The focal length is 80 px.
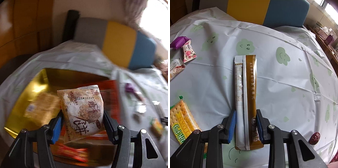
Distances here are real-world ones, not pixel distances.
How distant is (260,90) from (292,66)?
0.376ft

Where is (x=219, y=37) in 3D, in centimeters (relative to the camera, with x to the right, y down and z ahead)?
(-8.3, -12.2, 16.6)

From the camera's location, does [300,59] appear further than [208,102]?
Yes

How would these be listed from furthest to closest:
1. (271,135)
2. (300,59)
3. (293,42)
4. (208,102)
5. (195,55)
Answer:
(293,42) → (300,59) → (195,55) → (208,102) → (271,135)

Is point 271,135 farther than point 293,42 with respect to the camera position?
No

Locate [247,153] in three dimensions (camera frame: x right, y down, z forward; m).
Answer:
(-0.006, 0.106, 0.087)

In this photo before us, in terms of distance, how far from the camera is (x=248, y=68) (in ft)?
0.429

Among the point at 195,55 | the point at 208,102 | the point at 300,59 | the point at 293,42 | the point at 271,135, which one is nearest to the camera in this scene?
the point at 271,135

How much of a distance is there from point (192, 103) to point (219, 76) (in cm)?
6.9

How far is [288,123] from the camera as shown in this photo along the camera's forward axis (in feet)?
0.407

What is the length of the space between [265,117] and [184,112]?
0.127 meters

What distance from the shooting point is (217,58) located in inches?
5.56

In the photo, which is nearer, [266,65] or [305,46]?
[266,65]

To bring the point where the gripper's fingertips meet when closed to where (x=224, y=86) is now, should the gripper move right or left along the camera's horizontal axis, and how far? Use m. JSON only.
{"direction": "left", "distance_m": 0.037}

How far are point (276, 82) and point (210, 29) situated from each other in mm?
245

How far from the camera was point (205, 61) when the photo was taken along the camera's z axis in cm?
13.6

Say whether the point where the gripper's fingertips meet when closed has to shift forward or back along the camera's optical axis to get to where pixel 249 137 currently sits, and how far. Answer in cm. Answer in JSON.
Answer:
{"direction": "back", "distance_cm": 3.2}

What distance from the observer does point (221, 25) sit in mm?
197

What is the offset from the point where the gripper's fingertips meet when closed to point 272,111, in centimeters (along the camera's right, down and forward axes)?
(4.4, 0.0, 0.2)

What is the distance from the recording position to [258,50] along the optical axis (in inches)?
7.06

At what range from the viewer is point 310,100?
0.158 meters

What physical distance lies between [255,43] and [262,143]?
214mm

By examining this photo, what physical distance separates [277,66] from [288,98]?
0.073m

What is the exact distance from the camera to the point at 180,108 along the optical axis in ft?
0.249

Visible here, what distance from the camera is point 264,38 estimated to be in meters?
0.207

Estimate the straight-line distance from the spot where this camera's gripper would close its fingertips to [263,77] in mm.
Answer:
71

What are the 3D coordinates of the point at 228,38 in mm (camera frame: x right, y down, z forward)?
(-61, -118, 170)
